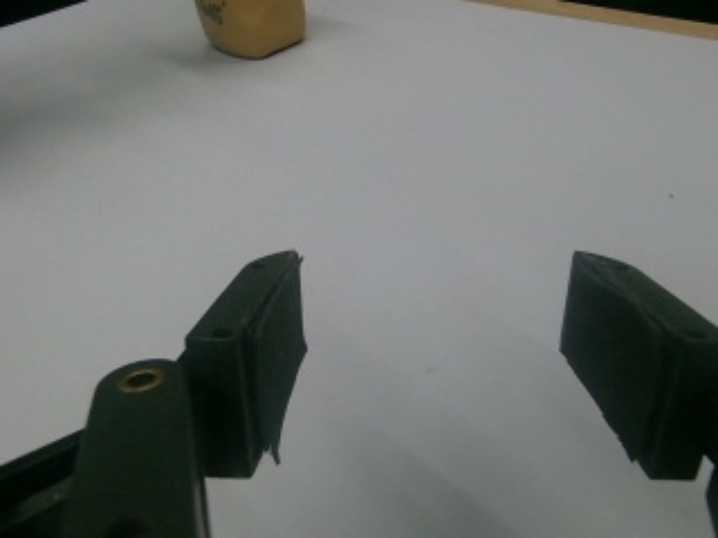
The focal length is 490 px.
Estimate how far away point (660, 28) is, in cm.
37.8
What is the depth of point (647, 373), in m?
0.077
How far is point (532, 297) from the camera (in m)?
0.181
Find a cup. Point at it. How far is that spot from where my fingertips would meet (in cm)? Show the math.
Where the fingertips would meet: pixel (430, 306), depth ≈ 11.2 cm
Cup: pixel (250, 25), depth ≈ 34.1 cm
Forward = object depth − fingertip depth = 34.1 − 11.2 = 22.9 cm
Right of the fingertips ≈ -10.8 cm
Down from the fingertips ≈ -18.1 cm
Distance = √(forward² + right² + down²) = √(22.9² + (-10.8)² + (-18.1)²) = 31.1 cm
